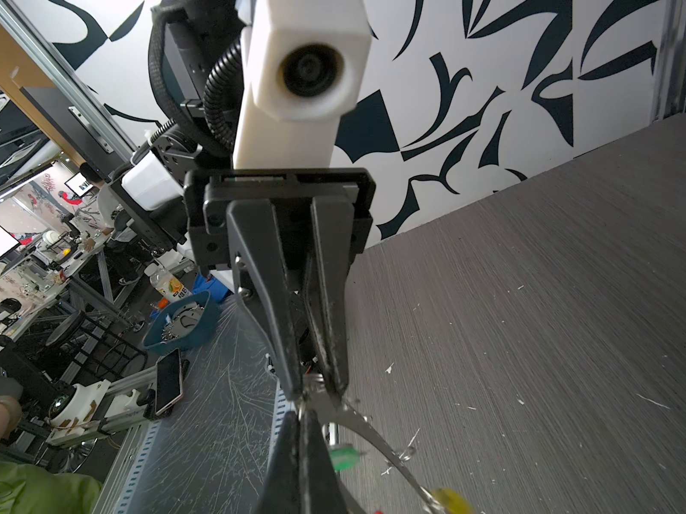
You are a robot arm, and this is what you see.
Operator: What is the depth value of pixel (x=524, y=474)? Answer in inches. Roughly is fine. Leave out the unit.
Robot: 14
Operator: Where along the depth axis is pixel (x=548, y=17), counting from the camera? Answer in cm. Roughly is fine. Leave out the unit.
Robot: 57
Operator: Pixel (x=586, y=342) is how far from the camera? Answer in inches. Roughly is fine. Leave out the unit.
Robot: 17
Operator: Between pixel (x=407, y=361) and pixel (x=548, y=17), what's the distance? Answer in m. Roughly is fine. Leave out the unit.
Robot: 0.62
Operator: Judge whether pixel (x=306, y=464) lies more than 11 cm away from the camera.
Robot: No
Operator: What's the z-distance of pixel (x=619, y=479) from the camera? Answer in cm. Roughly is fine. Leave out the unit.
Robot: 33
